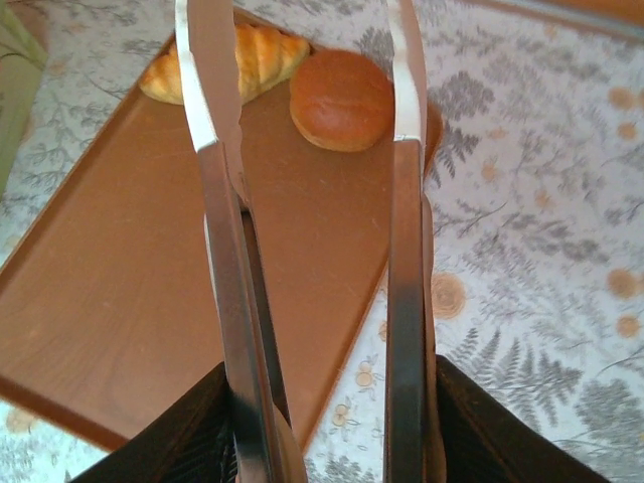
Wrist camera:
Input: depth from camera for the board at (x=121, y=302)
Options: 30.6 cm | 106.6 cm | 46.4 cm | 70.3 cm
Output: 30.6 cm
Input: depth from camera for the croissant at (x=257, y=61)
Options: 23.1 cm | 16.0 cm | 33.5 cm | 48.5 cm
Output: 33.5 cm
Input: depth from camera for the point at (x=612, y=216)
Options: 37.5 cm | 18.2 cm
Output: 37.5 cm
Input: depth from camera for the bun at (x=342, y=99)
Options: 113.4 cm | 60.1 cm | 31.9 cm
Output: 31.9 cm
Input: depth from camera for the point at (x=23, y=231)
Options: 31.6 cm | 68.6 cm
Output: 31.6 cm
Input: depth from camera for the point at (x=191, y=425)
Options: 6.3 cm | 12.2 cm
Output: 6.3 cm
